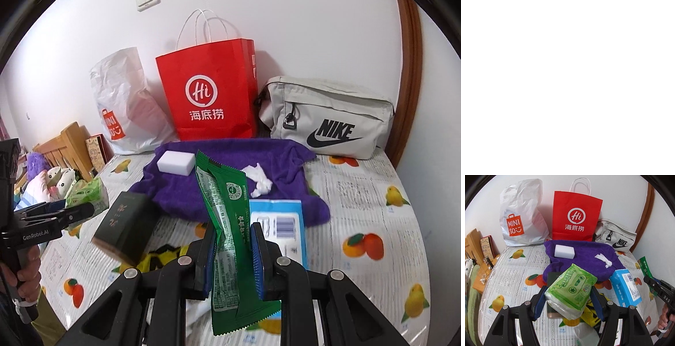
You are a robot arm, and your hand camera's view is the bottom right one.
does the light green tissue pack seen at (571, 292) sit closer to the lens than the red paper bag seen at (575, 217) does yes
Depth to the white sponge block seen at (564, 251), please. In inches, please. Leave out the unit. 12.7
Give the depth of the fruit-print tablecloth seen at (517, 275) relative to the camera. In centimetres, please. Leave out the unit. 25.7
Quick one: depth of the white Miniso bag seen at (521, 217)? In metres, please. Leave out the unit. 0.230
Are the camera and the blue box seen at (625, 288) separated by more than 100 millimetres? yes
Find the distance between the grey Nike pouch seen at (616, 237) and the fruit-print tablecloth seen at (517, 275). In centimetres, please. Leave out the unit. 53.8
